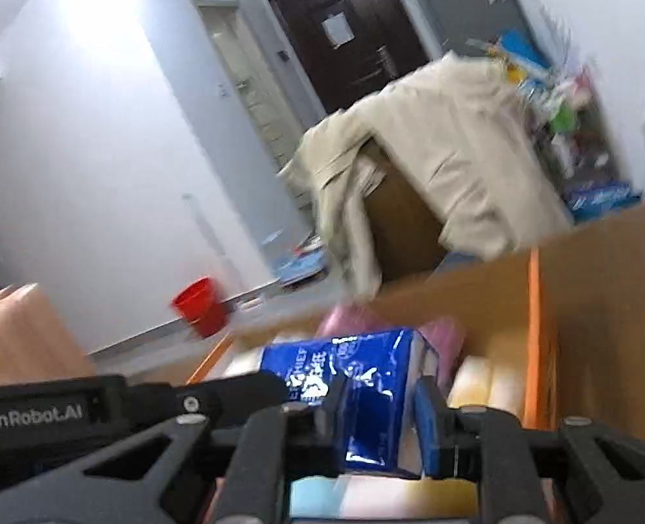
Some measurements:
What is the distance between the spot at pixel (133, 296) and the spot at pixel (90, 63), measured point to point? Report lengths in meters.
1.705 meters
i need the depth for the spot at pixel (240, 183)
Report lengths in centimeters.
Roughly 305.0 centimeters.
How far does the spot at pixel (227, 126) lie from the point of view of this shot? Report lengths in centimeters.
It's about 313.6 centimeters away.
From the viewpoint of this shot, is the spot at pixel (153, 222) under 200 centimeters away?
No
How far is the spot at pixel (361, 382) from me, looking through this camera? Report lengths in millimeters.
That's 146 millimeters.
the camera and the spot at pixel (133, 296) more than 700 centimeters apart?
No
